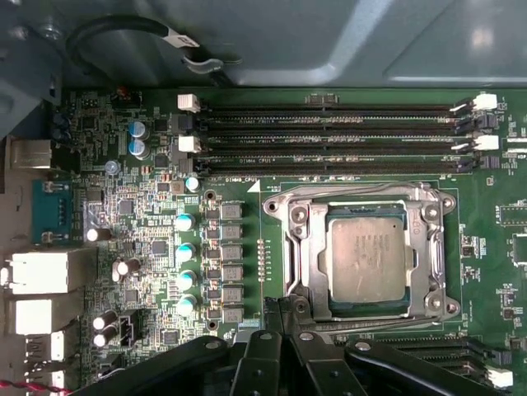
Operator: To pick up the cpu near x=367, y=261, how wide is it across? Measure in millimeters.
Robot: 40 mm
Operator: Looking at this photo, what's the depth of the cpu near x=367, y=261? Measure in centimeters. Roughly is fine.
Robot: 17 cm
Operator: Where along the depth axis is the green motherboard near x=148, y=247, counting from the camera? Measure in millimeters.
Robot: 170 mm
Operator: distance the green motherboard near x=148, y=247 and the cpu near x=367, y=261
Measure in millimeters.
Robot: 113 mm
